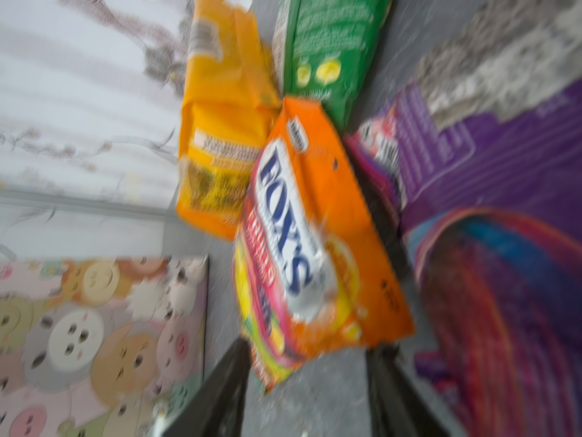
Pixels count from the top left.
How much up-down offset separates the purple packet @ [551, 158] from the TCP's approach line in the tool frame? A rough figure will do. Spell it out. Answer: seven centimetres up
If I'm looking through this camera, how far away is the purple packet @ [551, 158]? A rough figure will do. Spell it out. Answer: five centimetres
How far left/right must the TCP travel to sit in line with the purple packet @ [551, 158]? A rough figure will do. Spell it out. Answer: five centimetres to the right
